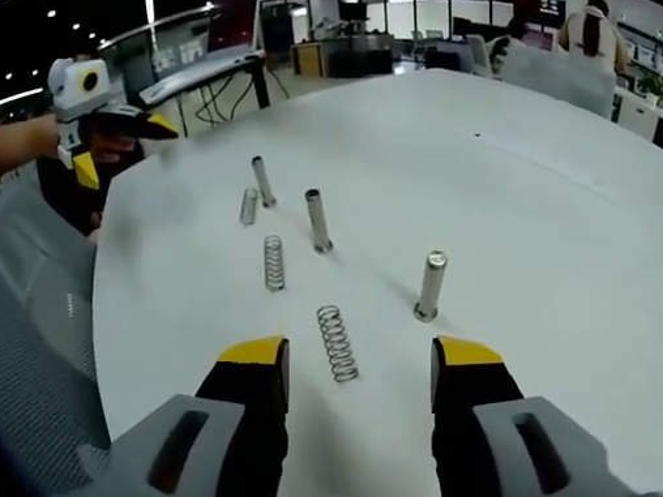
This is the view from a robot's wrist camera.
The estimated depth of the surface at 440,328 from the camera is 17.3 centimetres.
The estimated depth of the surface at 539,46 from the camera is 172.1 centimetres.
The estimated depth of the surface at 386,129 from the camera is 42.6 centimetres.
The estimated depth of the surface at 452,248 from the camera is 22.2 centimetres.
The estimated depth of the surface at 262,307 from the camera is 20.6 centimetres.
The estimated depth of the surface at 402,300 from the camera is 19.4 centimetres.
